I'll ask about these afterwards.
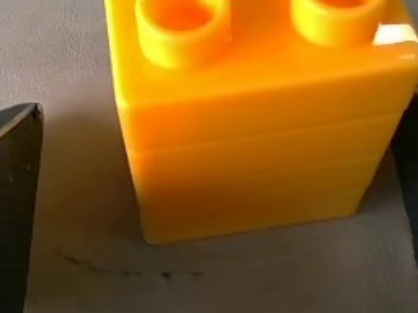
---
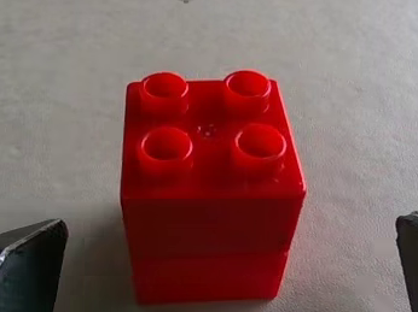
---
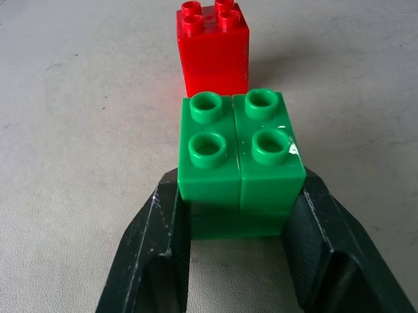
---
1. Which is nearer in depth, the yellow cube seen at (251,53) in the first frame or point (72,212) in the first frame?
the yellow cube seen at (251,53) in the first frame
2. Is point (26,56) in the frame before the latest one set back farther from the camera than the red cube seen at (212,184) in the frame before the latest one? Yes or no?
Yes
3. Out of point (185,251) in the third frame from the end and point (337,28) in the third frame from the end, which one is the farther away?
That would be point (185,251) in the third frame from the end.
